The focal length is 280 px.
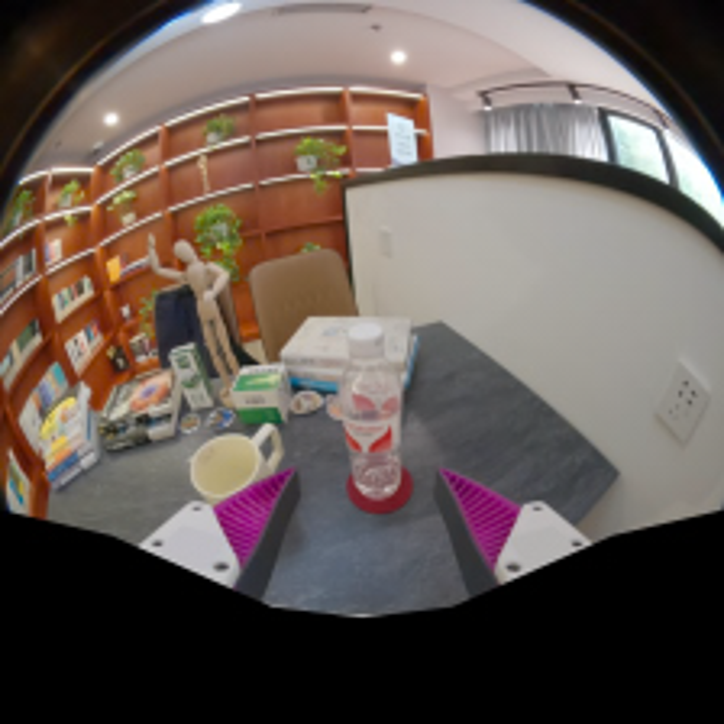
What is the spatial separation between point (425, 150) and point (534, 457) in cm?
274.4

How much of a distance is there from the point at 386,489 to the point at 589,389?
34.6cm

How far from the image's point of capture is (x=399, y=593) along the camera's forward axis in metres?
0.221

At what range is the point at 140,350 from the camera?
219.8 cm

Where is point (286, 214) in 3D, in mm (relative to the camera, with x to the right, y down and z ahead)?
(-671, -1271, 2165)

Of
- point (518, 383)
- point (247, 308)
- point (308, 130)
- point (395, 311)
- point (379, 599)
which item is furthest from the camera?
point (247, 308)

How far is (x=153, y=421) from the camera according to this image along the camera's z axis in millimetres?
436

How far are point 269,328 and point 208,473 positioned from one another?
0.824 m

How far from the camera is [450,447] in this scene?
1.287 feet

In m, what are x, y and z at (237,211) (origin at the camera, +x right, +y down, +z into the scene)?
(-1.067, -1.270, 1.987)

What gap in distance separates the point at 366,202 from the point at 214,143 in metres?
1.720

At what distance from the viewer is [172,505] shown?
1.032ft

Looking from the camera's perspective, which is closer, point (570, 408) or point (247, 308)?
point (570, 408)

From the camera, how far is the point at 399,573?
243 mm

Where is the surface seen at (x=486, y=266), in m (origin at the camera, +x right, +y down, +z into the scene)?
(0.250, -0.192, 0.514)

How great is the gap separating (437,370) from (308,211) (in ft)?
7.264

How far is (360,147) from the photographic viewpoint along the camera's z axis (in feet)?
6.551

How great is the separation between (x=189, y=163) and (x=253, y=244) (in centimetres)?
105.2

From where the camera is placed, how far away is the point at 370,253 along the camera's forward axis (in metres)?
1.111

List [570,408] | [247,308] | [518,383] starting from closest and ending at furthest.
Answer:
[570,408] < [518,383] < [247,308]

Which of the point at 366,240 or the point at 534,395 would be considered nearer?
the point at 534,395

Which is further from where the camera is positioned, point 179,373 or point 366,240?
point 366,240

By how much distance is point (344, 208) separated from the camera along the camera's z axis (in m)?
1.269
